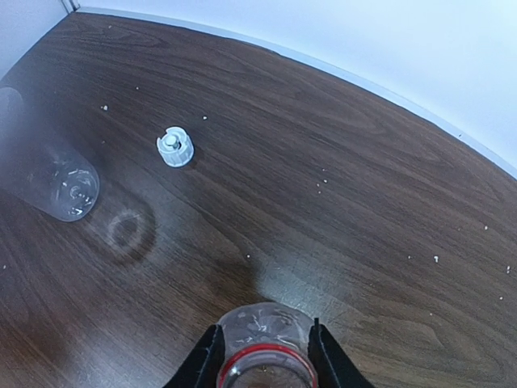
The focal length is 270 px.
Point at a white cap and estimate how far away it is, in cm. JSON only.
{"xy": [174, 145], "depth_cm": 24.6}
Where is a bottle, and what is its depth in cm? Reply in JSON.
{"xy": [255, 353], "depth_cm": 9.4}
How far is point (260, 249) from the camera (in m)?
0.23
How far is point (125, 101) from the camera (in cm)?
29.9
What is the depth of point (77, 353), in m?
0.19
